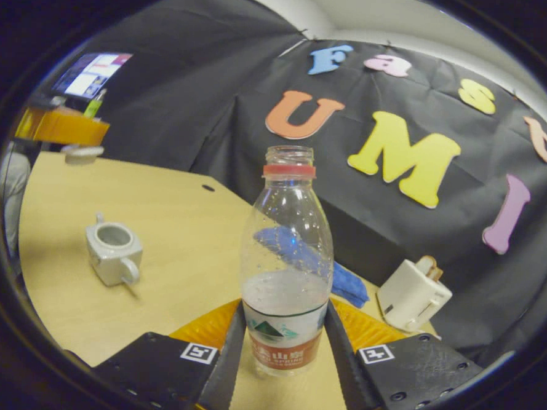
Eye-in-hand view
* **depth reading for the surface at [359, 138]:** 67cm
* **the surface at [273, 74] z-depth:** 97cm
* **depth of the surface at [162, 312]:** 18cm
* **extra depth of the surface at [368, 118] over the surface at [309, 257]:** 56cm
* **lens-to-surface at [296, 232] distance:** 10cm
* **measured depth of the surface at [379, 101]:** 64cm
